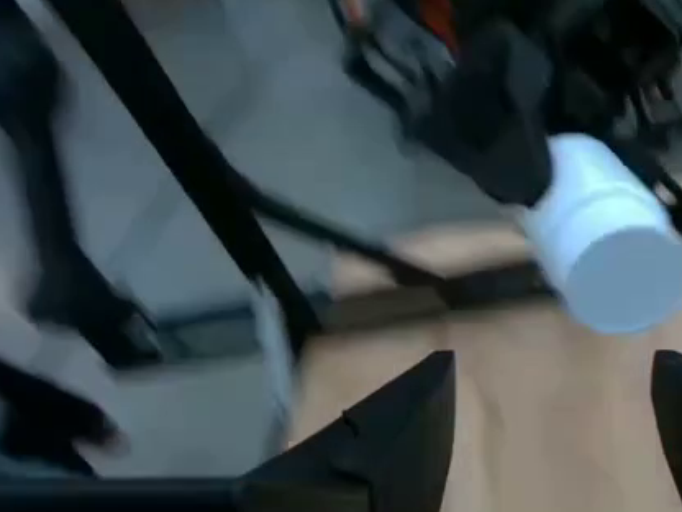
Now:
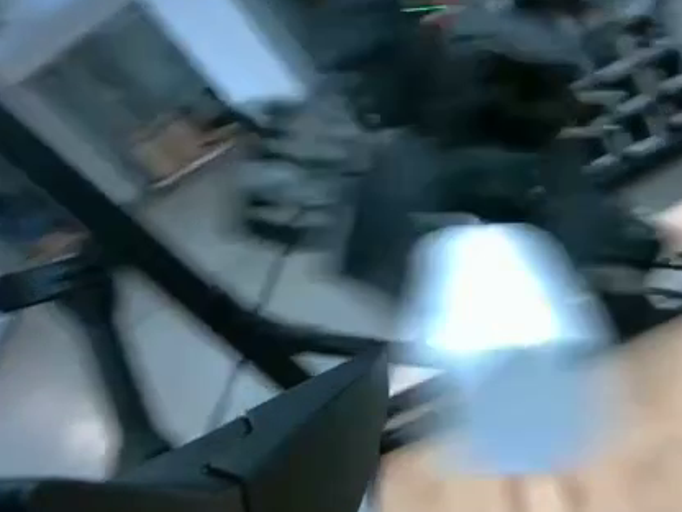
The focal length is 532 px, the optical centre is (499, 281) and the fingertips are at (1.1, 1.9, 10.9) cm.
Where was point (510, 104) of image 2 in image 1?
[604, 41]
